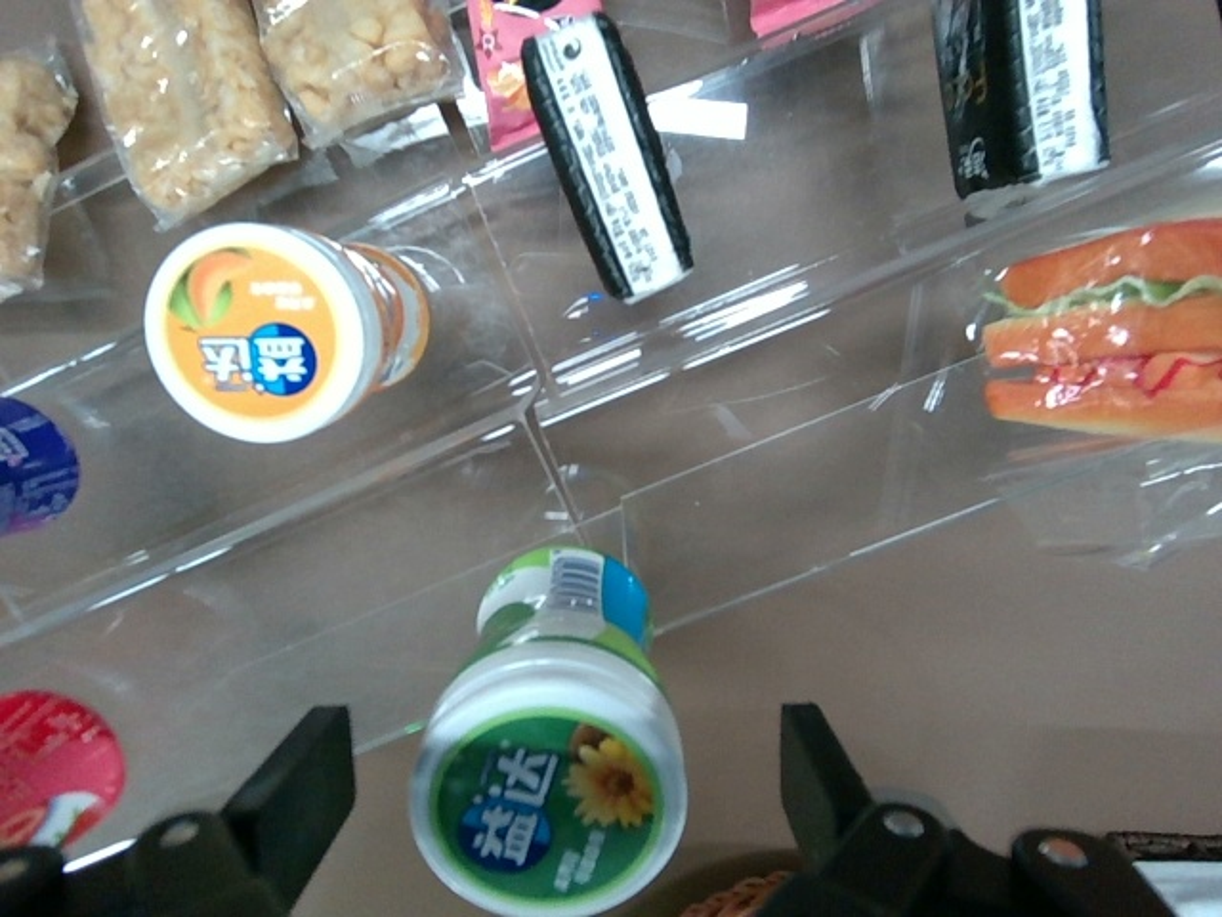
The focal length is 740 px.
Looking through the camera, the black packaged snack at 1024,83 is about 7.8 inches away.
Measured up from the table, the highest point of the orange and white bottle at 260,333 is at 6.8 inches.
